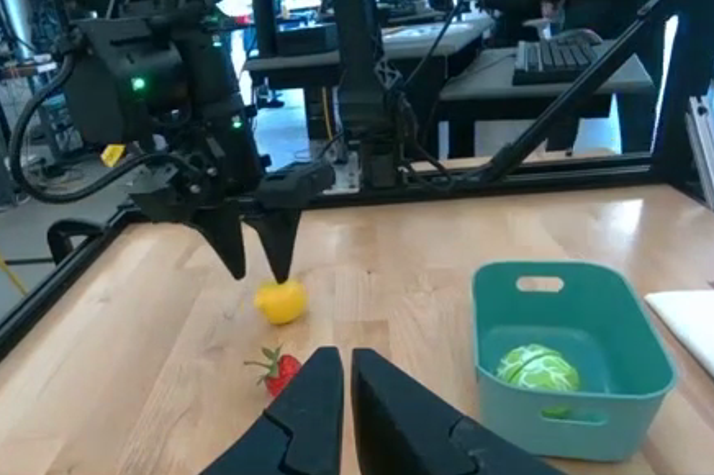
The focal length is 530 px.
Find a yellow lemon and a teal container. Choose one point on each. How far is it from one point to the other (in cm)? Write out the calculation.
Yellow lemon: pixel (280, 300), depth ≈ 46.2 cm
Teal container: pixel (564, 305), depth ≈ 40.6 cm
Gap across the image ≈ 22.0 cm
Depth gap = 46.2 - 40.6 = 5.6 cm
Distance = sqrt(gap across the image^2 + depth gap^2) = sqrt(22.0^2 + 5.6^2) = 22.7 cm
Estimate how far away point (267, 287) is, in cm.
46.9
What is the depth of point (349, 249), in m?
0.595
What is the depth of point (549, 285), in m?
0.467
